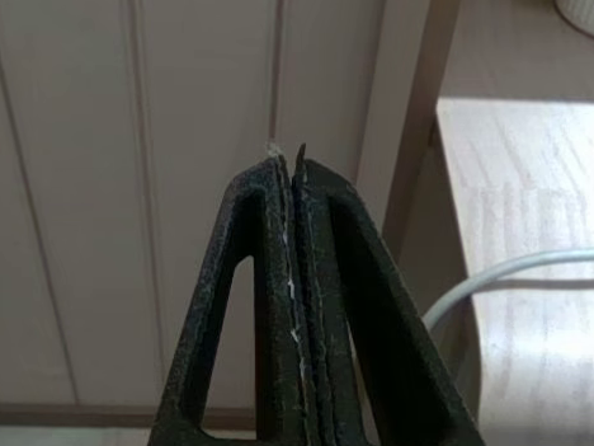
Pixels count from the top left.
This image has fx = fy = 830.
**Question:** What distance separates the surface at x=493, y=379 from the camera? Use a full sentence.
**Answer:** The surface at x=493, y=379 sits 15.2 inches from the camera.

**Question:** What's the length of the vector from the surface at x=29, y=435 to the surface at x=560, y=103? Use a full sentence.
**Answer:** From the surface at x=29, y=435 to the surface at x=560, y=103 it is 32.5 inches.

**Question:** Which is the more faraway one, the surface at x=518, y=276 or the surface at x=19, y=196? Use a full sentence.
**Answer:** Between the surface at x=518, y=276 and the surface at x=19, y=196, the one lying at greater depth is the surface at x=19, y=196.

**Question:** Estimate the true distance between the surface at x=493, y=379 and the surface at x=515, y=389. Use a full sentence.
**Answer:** The surface at x=493, y=379 and the surface at x=515, y=389 are 0.4 inches apart.

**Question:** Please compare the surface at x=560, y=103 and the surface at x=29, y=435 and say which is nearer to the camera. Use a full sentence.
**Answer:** In the comparison between the surface at x=560, y=103 and the surface at x=29, y=435, the closer to the camera is the surface at x=560, y=103.

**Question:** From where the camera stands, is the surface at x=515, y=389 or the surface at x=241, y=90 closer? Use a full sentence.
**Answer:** Checking the surface at x=515, y=389 against the surface at x=241, y=90, the one with less depth is the surface at x=515, y=389.

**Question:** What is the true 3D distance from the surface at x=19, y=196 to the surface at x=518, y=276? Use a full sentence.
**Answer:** Measured in 3D, the distance from the surface at x=19, y=196 to the surface at x=518, y=276 is 20.6 inches.

